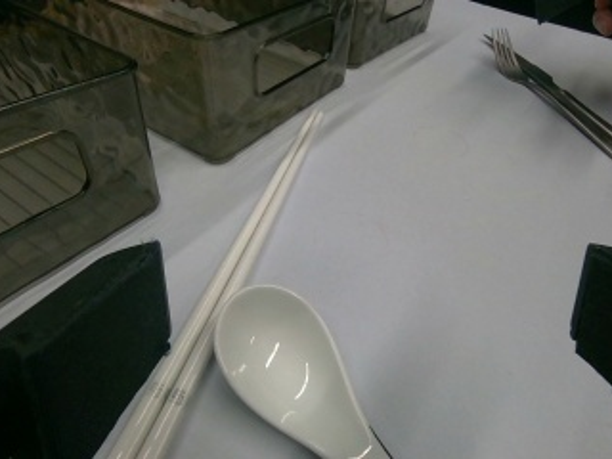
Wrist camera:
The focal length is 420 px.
Which of the spot at pixel (517, 131) and the spot at pixel (196, 255) is the camera farther from?
(A) the spot at pixel (196, 255) (B) the spot at pixel (517, 131)
Answer:
B
i need the depth for the spot at pixel (52, 178)
(A) 23.5 cm (B) 15.7 cm
Answer:
A
Looking from the camera, how much further away is the spot at pixel (163, 102) than the spot at pixel (601, 337)?
(A) 17.0 cm (B) 28.3 cm
Answer:
A
Check if the spot at pixel (425, 60) is closer to camera than the spot at pixel (23, 197).
(A) No (B) Yes
Answer:
A
Checking: how far is the spot at pixel (23, 197) from the spot at pixel (52, 178)?
Answer:
1.8 cm
